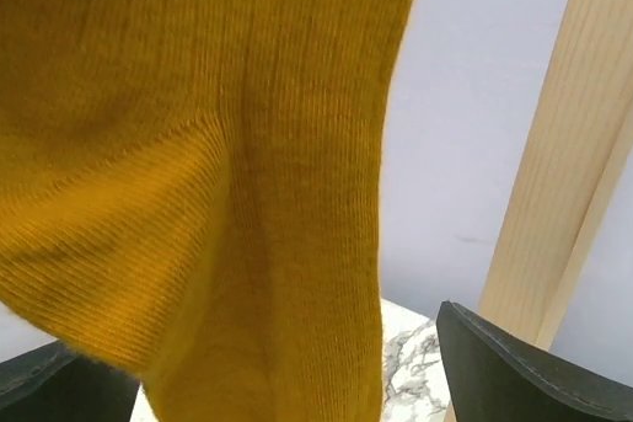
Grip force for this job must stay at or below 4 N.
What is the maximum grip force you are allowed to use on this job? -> 4 N
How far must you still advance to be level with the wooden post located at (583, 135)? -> About 21 mm
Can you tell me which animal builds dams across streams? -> The beaver
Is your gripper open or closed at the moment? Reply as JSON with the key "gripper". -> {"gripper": "open"}
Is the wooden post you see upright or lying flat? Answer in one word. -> Upright
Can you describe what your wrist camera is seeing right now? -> A mustard-yellow ribbed piece of fabric hangs close to the camera and fills much of the left and middle of the view. To the right is a pale wooden post against a plain light wall, with a bit of white and grey marbled surface lower down. Dark gripper fingers show at the bottom left and bottom right.
